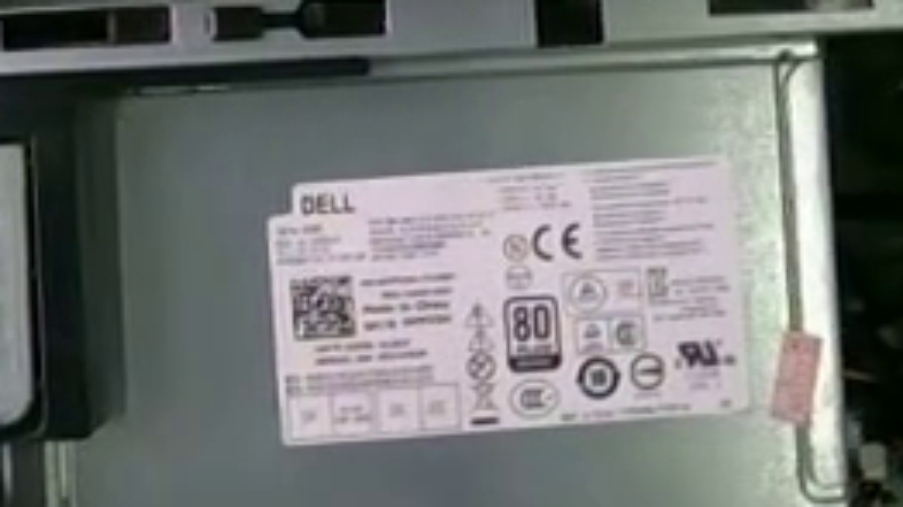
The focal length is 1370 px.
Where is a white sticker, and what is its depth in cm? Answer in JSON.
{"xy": [546, 294], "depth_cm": 22.2}
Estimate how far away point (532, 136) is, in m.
0.22
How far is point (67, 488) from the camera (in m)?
0.22
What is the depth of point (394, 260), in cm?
22.2
